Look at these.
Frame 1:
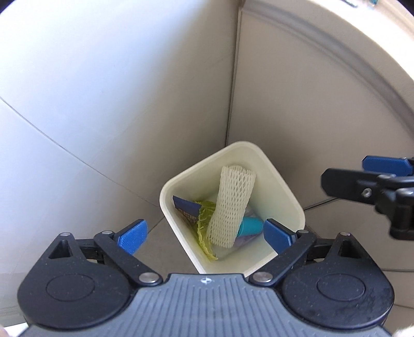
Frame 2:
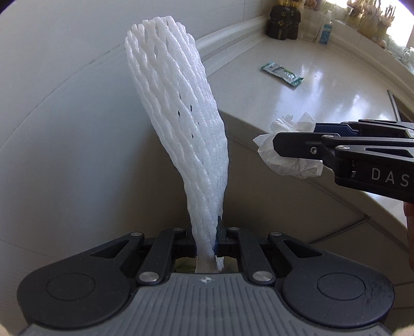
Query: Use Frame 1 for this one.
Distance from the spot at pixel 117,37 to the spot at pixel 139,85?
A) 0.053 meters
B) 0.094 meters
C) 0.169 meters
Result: B
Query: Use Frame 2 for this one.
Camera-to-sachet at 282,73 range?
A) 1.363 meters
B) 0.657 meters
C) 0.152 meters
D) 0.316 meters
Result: D
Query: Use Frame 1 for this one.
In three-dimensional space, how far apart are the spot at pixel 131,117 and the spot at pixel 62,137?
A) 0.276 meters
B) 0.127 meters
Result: B
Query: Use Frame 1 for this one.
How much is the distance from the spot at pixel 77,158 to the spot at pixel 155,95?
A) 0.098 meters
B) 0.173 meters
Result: B
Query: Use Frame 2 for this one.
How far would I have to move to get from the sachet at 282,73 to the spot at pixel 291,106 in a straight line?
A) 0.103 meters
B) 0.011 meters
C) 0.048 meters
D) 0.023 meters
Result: A
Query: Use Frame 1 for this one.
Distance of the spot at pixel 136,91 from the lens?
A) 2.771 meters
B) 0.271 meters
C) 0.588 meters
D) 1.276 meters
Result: B
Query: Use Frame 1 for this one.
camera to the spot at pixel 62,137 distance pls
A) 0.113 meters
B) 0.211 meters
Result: B
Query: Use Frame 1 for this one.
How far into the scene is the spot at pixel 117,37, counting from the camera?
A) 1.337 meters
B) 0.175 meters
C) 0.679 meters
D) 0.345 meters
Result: B
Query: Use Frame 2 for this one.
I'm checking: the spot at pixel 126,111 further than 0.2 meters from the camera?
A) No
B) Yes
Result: B
